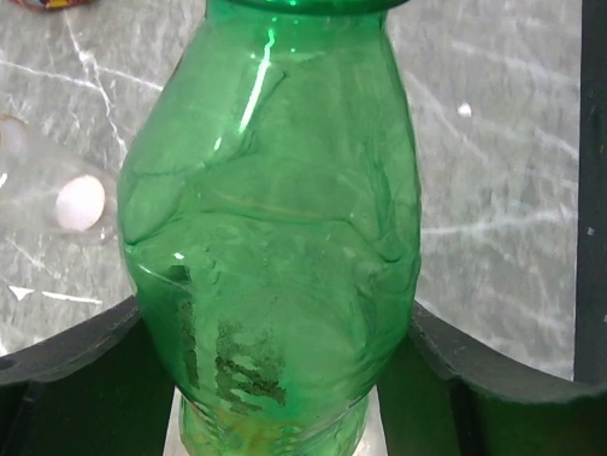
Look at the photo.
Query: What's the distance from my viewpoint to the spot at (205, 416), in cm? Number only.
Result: 10.0
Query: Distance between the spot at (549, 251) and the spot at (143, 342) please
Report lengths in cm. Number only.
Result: 26.4
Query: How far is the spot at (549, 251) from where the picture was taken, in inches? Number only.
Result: 11.4
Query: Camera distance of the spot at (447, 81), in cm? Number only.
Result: 34.3
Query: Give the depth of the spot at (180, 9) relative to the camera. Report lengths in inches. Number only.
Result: 17.4
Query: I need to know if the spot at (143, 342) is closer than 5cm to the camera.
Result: no
